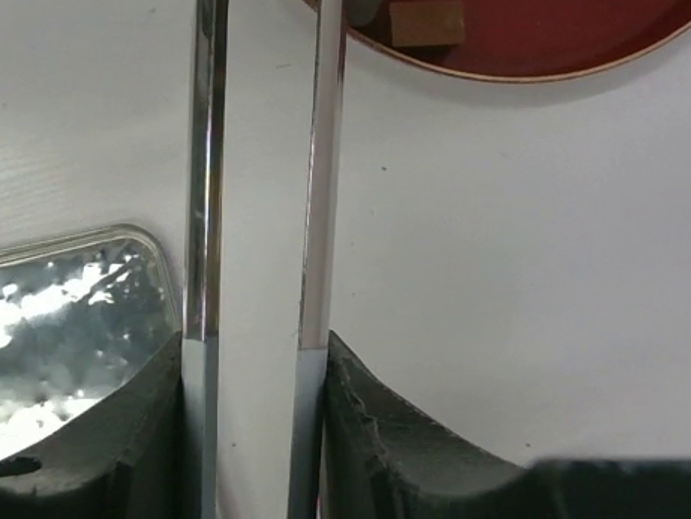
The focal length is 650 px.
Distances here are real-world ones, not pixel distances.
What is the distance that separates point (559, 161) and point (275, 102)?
0.494 ft

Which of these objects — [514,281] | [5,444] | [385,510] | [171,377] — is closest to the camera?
[385,510]

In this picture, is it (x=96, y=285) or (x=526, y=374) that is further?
(x=526, y=374)

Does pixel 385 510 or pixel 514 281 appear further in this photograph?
pixel 514 281

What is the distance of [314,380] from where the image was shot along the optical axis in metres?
0.110

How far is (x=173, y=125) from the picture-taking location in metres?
0.316

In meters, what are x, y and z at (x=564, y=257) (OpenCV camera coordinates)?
(0.112, -0.001, 0.353)

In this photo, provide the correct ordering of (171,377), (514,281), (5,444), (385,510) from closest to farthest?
1. (385,510)
2. (171,377)
3. (5,444)
4. (514,281)

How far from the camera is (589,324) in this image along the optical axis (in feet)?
1.164

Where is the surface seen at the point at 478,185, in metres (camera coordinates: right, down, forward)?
(0.067, -0.038, 0.345)

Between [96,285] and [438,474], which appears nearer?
[438,474]

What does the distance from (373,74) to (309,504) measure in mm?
265

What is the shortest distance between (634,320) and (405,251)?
127mm

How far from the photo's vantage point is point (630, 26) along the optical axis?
0.357m

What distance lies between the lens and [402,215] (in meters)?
0.337

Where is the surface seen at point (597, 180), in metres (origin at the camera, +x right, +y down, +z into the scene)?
(0.129, -0.041, 0.356)

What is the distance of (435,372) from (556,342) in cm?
6.6

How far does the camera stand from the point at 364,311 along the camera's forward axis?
33.3 centimetres

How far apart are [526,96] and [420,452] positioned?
0.988 ft

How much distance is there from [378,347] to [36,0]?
0.797ft

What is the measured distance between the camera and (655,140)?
362mm

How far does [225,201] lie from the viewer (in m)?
0.321

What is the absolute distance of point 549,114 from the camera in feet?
1.154
